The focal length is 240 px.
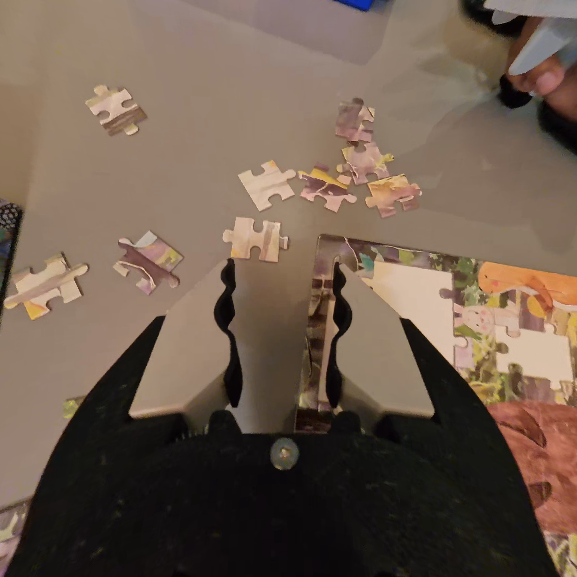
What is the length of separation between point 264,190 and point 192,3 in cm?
18.9

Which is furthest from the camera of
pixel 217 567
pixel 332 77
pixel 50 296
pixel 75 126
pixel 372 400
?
pixel 332 77

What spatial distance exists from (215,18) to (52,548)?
32.9cm

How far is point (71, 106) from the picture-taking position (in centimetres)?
18.3

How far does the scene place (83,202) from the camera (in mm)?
170

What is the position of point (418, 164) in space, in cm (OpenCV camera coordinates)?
(10.9, -10.4, 20.3)

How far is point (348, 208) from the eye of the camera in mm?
189

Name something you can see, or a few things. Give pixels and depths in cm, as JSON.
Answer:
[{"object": "puzzle board", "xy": [437, 271], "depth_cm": 18.5}, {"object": "grey counter", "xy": [187, 93], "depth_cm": 19.4}]

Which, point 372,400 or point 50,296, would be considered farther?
point 50,296

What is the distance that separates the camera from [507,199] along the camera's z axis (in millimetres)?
204

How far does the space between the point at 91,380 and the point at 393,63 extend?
0.35 meters

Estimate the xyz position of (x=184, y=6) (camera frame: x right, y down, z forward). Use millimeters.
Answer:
(-90, -246, 211)

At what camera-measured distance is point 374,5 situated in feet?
0.77

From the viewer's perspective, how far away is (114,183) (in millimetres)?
175

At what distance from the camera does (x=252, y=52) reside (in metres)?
0.21

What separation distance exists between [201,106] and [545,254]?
0.30m

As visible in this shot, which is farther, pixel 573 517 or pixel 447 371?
pixel 573 517

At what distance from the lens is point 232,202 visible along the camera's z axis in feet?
0.59
